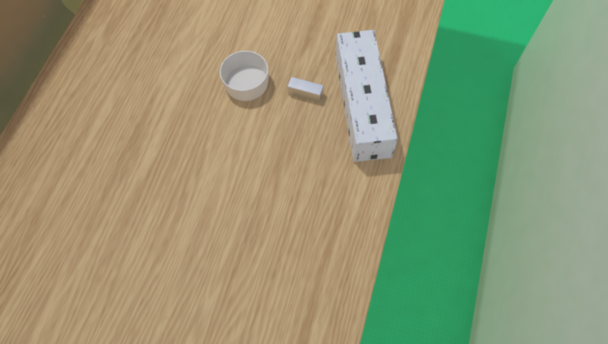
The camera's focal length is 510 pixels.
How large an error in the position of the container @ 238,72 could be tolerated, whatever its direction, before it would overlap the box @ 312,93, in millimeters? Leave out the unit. 36
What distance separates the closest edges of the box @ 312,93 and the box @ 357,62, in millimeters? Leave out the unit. 31
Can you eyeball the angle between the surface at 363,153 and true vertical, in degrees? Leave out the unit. 0
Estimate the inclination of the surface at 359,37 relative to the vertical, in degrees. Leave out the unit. 90
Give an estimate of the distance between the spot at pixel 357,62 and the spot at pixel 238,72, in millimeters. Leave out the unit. 212
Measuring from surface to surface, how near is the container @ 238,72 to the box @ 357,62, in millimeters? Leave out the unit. 120
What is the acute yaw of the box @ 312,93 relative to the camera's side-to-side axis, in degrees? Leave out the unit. 18
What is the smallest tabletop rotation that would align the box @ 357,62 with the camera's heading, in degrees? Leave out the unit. 4
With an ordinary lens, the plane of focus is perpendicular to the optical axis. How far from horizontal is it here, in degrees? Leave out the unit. 25
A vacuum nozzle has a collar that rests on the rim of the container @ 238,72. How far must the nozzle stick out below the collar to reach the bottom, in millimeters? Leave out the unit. 34
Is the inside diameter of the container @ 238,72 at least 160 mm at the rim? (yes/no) No
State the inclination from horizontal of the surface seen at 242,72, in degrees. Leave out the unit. 0
